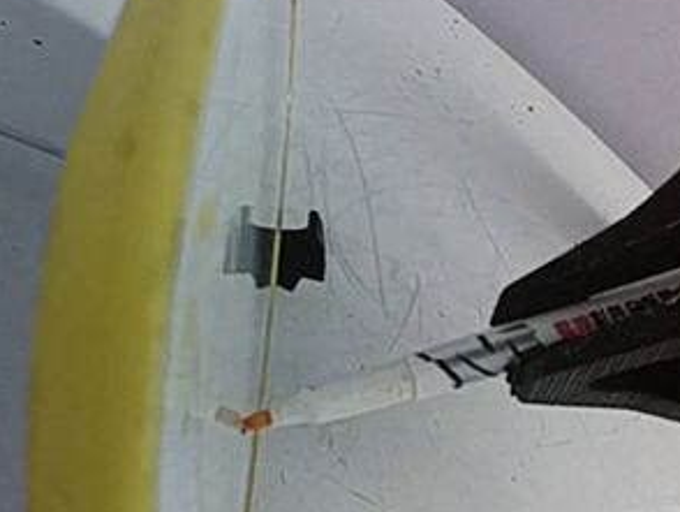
Can you tell me which is farther away, the surface at column 586, row 464 or the surface at column 602, row 381? The surface at column 586, row 464.
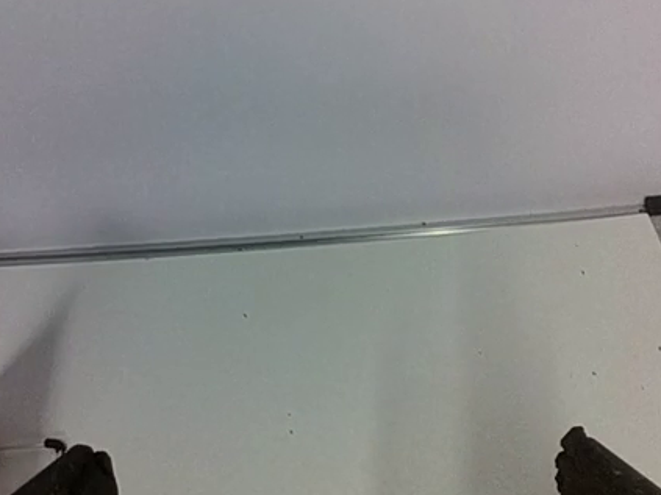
Can you tell me which is farther away, the surface at column 197, row 467 or the surface at column 66, row 492? The surface at column 197, row 467.
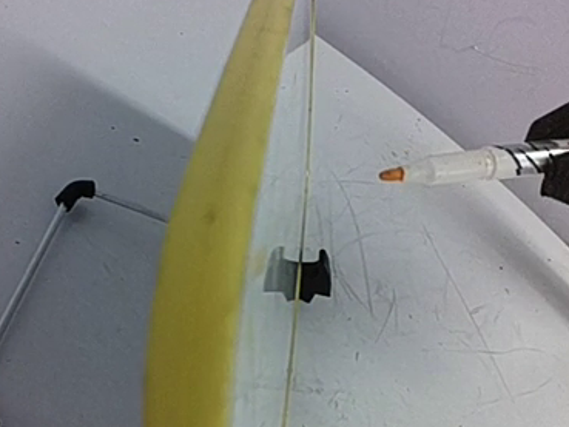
Can you tell me which is farther away, the surface at column 475, row 107 or the surface at column 472, row 285? The surface at column 475, row 107.
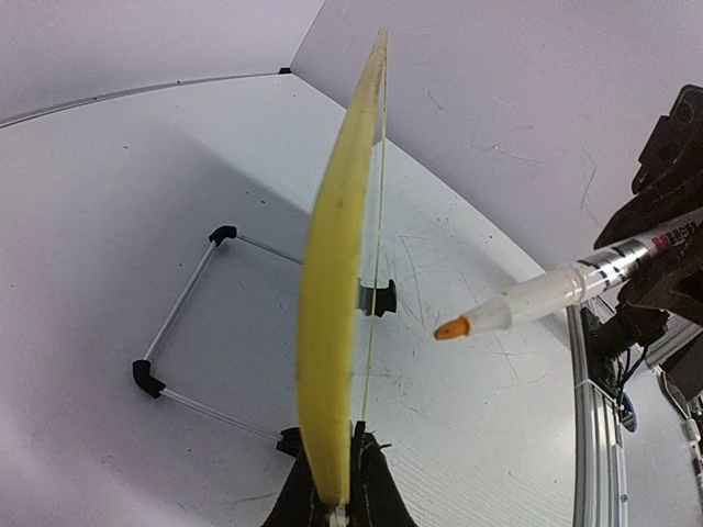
Can you tell me which is farther away, the surface at column 115, row 257 or the surface at column 452, row 26? The surface at column 452, row 26.
